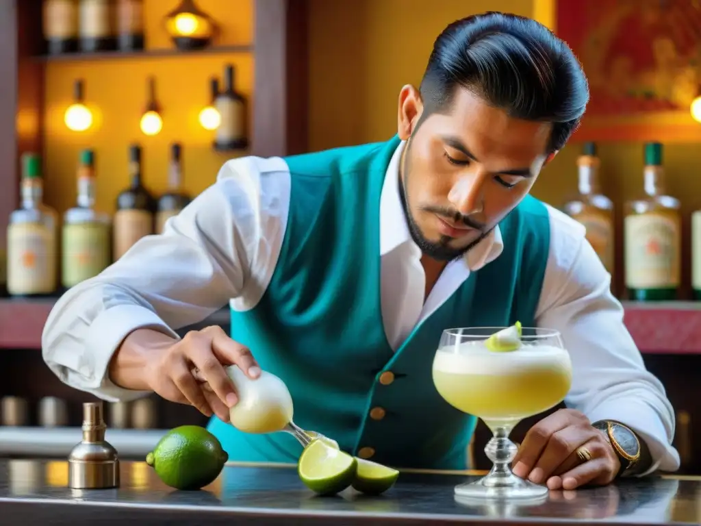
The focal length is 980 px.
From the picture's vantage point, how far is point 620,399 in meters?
1.71

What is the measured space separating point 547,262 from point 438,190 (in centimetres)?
43

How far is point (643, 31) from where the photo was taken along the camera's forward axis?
327 centimetres

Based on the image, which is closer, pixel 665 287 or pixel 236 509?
pixel 236 509

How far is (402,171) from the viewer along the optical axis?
185 cm

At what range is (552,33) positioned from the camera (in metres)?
1.65

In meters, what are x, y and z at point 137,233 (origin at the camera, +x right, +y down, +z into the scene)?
(-0.73, -0.10, 3.35)

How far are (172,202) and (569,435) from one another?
7.21ft

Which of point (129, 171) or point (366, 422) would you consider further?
point (129, 171)

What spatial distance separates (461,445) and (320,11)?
1920 millimetres

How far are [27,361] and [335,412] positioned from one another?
2167mm

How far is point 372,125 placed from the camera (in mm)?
3426

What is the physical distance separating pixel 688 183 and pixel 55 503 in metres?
2.62

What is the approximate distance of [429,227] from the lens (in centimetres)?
164

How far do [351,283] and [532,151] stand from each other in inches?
18.4

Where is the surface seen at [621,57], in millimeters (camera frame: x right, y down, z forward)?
(913, -692, 3285)

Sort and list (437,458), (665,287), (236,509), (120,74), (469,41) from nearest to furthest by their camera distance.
(236,509)
(469,41)
(437,458)
(665,287)
(120,74)

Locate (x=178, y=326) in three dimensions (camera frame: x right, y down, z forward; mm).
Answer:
(-315, 116, 1789)

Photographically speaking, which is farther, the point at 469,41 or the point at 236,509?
the point at 469,41

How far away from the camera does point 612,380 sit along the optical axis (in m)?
1.78

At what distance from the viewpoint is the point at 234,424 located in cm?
125

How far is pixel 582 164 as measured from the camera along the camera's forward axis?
308 centimetres

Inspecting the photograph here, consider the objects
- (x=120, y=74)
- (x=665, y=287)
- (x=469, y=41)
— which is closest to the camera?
(x=469, y=41)
